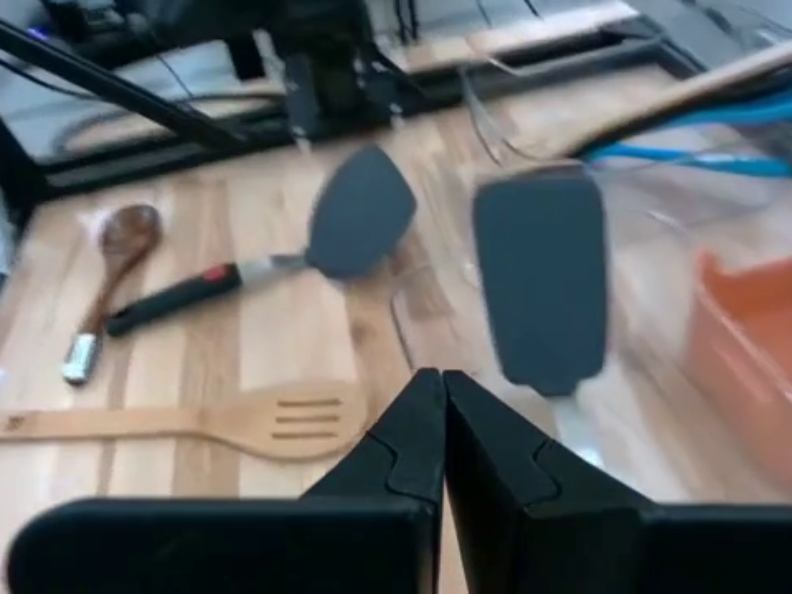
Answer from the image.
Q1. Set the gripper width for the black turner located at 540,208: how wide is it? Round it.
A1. ~7 centimetres

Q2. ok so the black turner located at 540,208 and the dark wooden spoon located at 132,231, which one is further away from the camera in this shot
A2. the dark wooden spoon

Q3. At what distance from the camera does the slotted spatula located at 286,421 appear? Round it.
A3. ~37 centimetres

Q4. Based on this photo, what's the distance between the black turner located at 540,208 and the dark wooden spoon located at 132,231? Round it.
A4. ~39 centimetres

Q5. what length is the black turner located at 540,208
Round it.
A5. ~12 centimetres

